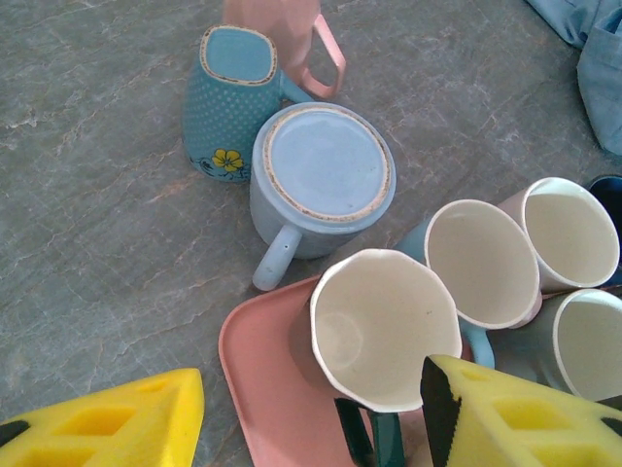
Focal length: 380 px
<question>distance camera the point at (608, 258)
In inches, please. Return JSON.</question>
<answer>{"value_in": 10.5}</answer>
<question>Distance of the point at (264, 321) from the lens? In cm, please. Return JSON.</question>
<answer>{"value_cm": 29.2}</answer>
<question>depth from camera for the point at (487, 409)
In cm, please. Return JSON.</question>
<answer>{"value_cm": 6.5}</answer>
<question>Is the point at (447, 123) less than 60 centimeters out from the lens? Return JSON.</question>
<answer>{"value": true}</answer>
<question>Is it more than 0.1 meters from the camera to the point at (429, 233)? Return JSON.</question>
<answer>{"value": true}</answer>
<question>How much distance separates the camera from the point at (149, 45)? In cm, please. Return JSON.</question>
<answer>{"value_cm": 36.0}</answer>
